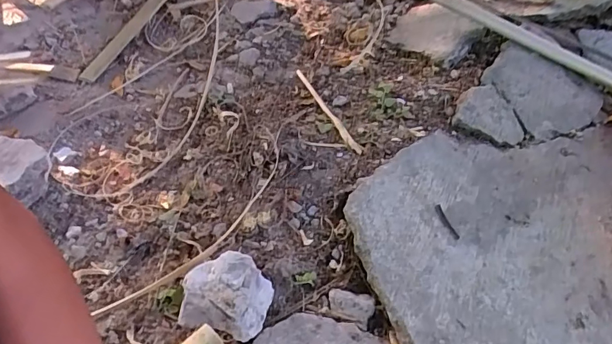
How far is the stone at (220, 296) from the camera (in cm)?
52.6
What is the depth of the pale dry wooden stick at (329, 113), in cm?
69.4
